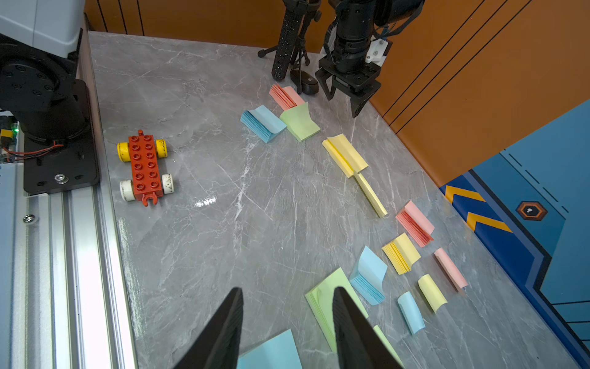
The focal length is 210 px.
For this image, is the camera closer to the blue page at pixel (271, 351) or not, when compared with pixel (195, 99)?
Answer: Yes.
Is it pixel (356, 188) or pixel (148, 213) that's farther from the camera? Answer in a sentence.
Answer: In terms of distance to the camera, between pixel (356, 188) and pixel (148, 213) the larger belongs to pixel (356, 188).
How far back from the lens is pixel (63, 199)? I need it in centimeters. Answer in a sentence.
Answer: Pixel (63, 199) has a depth from the camera of 26.9 centimeters.
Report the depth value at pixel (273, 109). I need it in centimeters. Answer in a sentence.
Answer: Judging by eye, pixel (273, 109) is 50.8 centimeters from the camera.
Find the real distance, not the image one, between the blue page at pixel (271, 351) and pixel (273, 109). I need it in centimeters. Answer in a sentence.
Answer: The distance separating the blue page at pixel (271, 351) and pixel (273, 109) is roughly 43.9 centimeters.
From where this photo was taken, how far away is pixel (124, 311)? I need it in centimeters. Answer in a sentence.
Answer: In camera coordinates, pixel (124, 311) has a depth of 23.5 centimeters.
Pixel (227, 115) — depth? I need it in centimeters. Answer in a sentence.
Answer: Pixel (227, 115) appears at a camera distance of 44.2 centimeters.
